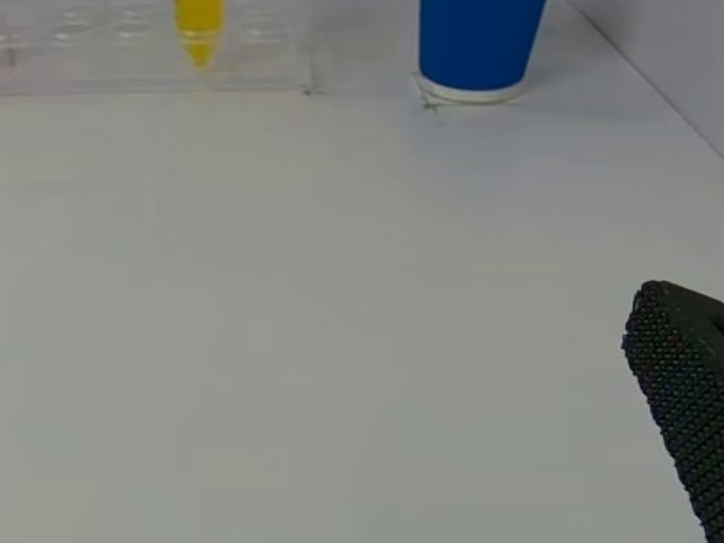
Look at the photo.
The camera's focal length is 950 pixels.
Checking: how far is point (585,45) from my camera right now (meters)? 0.643 meters
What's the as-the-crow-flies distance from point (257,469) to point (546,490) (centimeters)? 9.1 centimeters
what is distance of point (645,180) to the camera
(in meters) 0.489 meters
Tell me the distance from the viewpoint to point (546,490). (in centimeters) 30.5 centimeters
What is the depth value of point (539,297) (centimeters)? 39.6 centimeters
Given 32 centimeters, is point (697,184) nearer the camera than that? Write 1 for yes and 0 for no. 0
